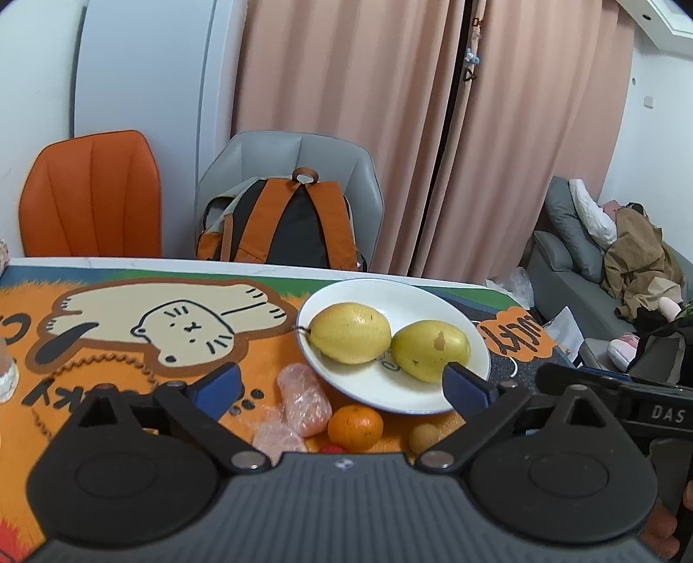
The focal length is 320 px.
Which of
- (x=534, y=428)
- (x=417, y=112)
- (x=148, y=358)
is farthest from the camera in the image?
(x=417, y=112)

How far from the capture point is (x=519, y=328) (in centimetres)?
44.4

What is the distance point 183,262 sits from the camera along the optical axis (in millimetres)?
442

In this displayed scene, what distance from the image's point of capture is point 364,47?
1125mm

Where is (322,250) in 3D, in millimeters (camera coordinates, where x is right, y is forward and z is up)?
(-43, 683, 80)

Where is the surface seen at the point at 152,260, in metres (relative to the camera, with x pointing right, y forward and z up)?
(-0.294, 0.433, 0.043)

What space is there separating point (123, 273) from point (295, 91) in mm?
1181

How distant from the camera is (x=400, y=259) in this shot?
5.670 feet

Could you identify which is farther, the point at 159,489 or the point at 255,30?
the point at 255,30

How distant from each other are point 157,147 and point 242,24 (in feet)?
2.204

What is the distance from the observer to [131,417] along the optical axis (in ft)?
0.220

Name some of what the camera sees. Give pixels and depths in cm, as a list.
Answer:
- sofa (571, 297): 146.7 cm
- white plate (415, 298): 40.0 cm
- orange chair (90, 195): 71.4 cm
- tiny brown round fruit (423, 436): 24.1 cm
- backpack (282, 221): 68.2 cm
- cartoon mat (129, 346): 28.5 cm

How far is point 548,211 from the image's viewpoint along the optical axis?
5.749 feet

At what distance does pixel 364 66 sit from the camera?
1.176m

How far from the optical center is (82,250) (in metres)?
0.743

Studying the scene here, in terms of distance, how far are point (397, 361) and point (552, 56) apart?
198.9 centimetres

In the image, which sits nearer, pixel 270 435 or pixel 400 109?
pixel 270 435

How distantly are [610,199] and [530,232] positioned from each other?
2.942 feet
